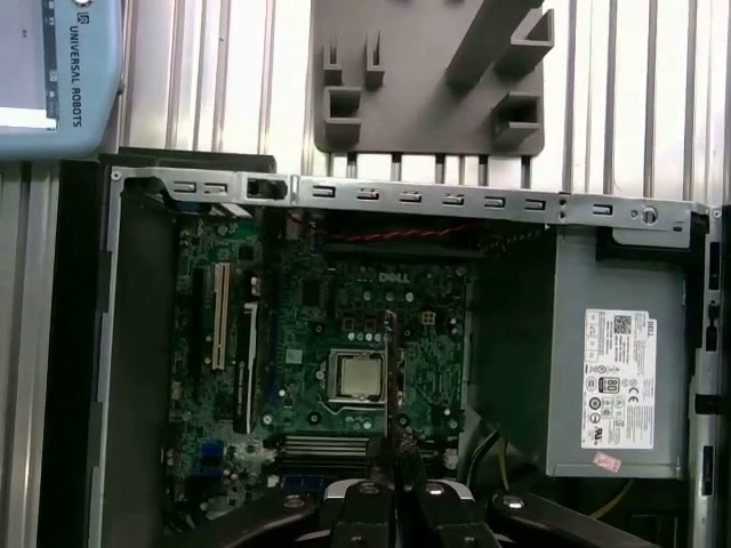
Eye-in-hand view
Question: Compute the depth of the spot at pixel (90, 169) in camera coordinates. Give it in millimetres. Roughly is fine.
Answer: 219

Question: Find the depth of the processor. Give it in millimetres. Roughly is fine.
Answer: 377

Question: What distance is the grey fixture plate at (434, 69) from the camera at, in millimetres? Roughly is fine.
Answer: 401

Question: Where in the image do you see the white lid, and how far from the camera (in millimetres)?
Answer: Can't see any white lid

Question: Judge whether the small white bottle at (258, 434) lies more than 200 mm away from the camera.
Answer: Not visible

